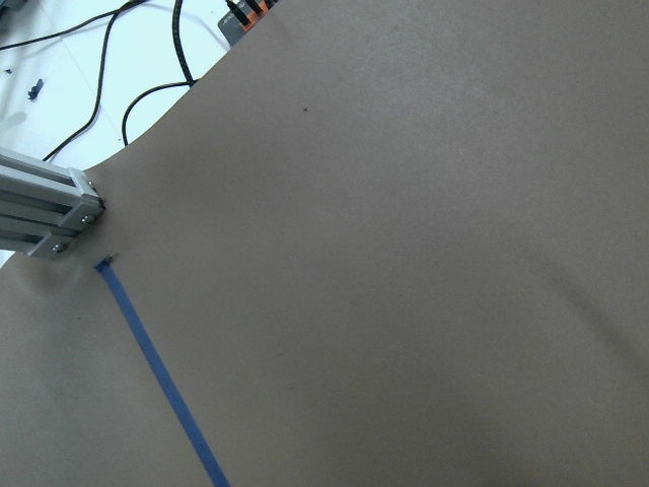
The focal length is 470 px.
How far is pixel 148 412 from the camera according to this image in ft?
1.037

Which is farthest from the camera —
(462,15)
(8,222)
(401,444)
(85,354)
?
(85,354)

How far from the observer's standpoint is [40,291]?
36.1 cm

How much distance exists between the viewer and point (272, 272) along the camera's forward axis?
301 millimetres

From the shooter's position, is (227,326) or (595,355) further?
(227,326)

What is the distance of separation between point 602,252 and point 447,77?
0.131 meters

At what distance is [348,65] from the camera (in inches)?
11.94

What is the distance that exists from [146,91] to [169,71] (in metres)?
0.050

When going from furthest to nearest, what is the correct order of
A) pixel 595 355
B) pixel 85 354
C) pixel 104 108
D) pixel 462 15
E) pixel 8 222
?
pixel 104 108 → pixel 85 354 → pixel 8 222 → pixel 462 15 → pixel 595 355

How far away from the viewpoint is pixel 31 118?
54.6 centimetres

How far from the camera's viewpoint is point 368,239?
0.283 meters

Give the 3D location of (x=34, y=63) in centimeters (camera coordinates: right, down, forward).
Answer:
(-34.7, -21.3, 55.8)

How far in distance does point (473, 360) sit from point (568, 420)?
0.173 feet

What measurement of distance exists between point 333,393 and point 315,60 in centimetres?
21.3

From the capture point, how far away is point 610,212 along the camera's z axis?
0.242m

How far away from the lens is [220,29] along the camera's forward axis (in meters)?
0.445

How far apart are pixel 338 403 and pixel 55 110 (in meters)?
0.478

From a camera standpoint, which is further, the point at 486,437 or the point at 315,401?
the point at 315,401

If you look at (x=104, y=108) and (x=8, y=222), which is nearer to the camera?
(x=8, y=222)

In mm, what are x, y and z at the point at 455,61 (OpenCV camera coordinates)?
(78, -108, 280)

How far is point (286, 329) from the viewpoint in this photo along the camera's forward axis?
11.50 inches

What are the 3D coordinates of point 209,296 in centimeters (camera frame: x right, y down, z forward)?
(-7.8, 3.7, 31.3)

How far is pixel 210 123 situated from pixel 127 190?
0.080m
